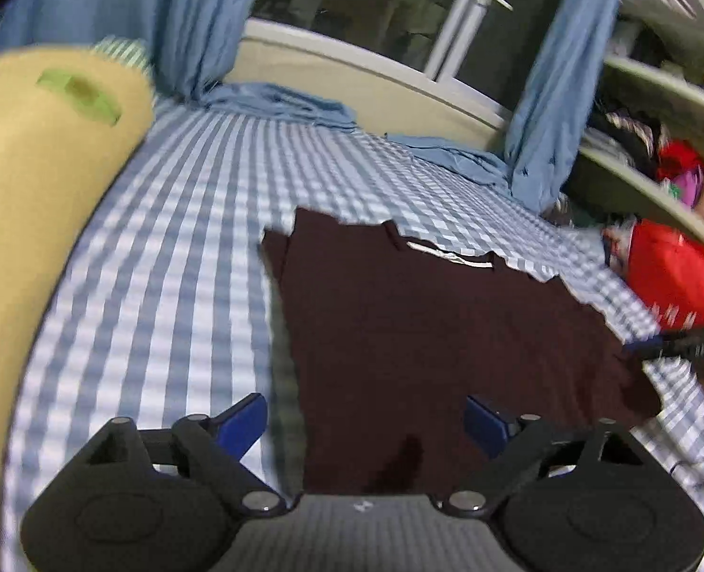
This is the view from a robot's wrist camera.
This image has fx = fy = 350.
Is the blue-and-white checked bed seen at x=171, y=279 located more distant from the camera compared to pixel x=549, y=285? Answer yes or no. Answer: No.
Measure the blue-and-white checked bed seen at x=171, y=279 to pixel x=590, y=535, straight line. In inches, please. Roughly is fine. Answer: 12
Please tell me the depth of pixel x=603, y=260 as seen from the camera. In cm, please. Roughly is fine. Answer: 96
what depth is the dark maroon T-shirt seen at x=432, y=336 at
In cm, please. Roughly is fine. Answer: 30
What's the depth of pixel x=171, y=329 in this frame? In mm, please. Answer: 225
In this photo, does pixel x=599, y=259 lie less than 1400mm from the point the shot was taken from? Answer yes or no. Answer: Yes.
